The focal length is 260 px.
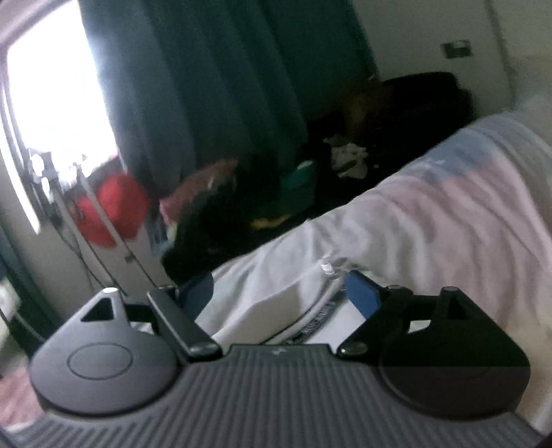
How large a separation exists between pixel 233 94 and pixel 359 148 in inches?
25.59

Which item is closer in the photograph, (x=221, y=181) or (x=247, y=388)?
(x=247, y=388)

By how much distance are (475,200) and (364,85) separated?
110.4 centimetres

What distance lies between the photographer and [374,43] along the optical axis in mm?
1222

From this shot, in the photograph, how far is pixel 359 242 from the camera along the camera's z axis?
0.903 ft

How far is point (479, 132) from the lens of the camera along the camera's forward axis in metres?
0.386

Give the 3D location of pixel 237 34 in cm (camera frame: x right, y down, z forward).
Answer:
(-22.0, -92.3, 104.5)

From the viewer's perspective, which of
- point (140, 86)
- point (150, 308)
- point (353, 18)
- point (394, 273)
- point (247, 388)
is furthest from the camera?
point (353, 18)

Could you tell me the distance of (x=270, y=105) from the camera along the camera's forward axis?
1202 millimetres

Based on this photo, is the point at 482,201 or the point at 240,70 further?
the point at 240,70

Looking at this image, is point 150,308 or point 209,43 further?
point 209,43

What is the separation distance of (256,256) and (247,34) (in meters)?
1.226

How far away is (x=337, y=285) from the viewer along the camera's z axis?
0.757 ft

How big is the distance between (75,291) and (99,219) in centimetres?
76.7

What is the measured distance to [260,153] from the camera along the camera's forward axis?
124.9 centimetres

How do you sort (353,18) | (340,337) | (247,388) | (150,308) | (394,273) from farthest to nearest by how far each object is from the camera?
(353,18)
(394,273)
(340,337)
(150,308)
(247,388)

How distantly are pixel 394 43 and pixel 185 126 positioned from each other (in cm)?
123.0

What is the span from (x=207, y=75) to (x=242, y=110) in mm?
252

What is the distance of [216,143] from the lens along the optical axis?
1.172 m

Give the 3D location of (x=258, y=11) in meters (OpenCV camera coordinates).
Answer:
(-0.117, -1.088, 1.032)

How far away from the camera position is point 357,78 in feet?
4.249

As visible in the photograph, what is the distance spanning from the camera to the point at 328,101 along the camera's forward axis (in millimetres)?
1287

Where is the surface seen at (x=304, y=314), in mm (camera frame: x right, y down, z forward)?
(21, 88, 222)
